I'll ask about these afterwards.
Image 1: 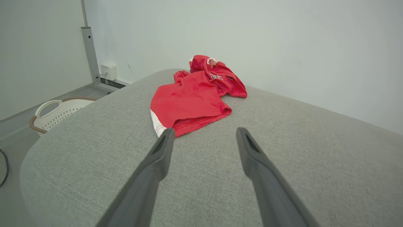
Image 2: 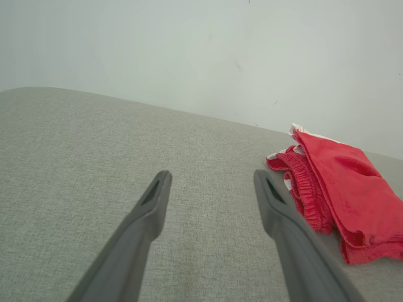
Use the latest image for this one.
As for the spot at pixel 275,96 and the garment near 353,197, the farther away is the spot at pixel 275,96.
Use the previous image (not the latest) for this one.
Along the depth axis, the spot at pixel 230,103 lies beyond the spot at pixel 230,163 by 12 cm.
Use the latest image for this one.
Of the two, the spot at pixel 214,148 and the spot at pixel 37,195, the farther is the spot at pixel 214,148.
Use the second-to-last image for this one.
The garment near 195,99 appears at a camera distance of 29 cm.
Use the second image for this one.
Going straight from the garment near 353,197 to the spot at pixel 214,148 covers 17 cm.
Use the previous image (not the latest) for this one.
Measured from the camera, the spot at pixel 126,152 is 20 cm away.
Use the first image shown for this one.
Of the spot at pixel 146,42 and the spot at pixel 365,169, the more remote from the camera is the spot at pixel 146,42.
